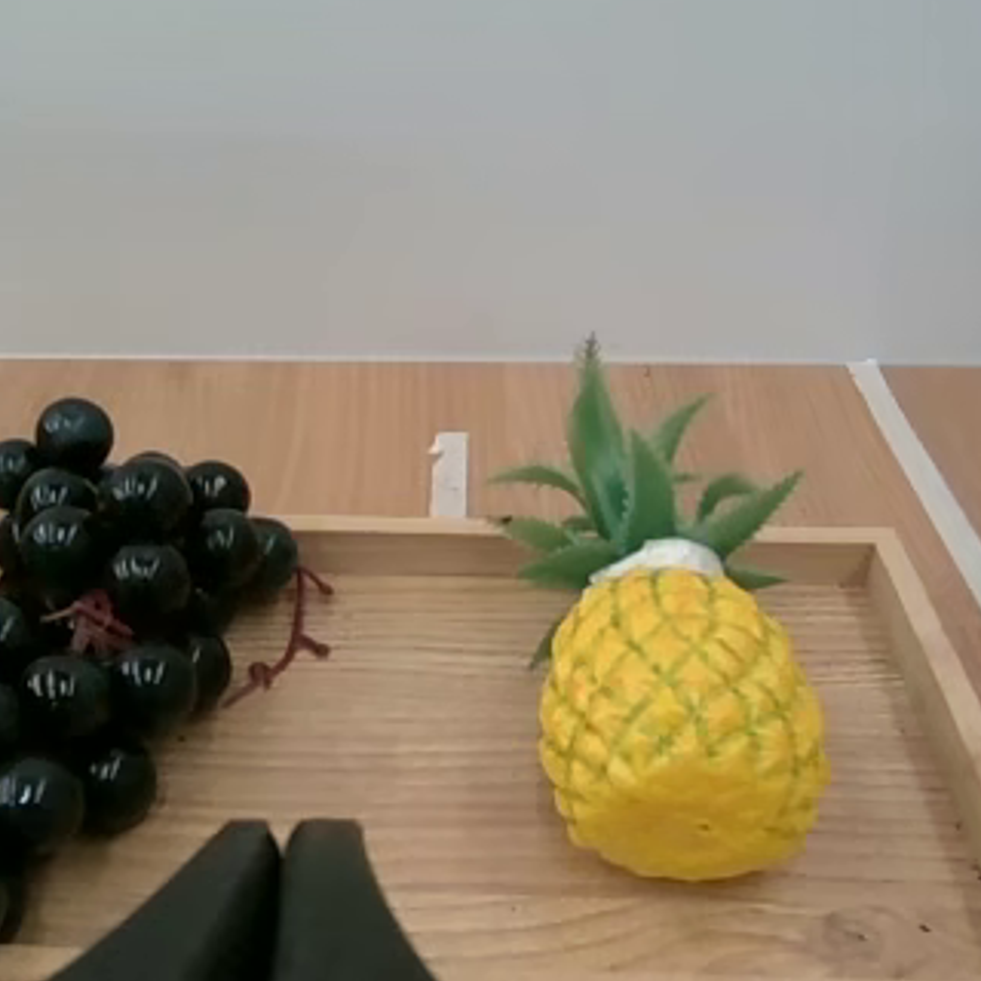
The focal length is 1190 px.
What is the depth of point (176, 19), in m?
0.410
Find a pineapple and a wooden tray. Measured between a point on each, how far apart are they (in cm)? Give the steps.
Pineapple: at (682, 715), depth: about 22.5 cm
Wooden tray: at (915, 954), depth: about 24.2 cm
Gap across the image: about 7.3 cm
Depth gap = 24.2 - 22.5 = 1.7 cm
Total distance = sqrt(gap across the image^2 + depth gap^2) = sqrt(7.3^2 + 1.7^2) = 7.5 cm
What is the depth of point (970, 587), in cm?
35.5
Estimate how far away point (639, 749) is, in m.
0.226
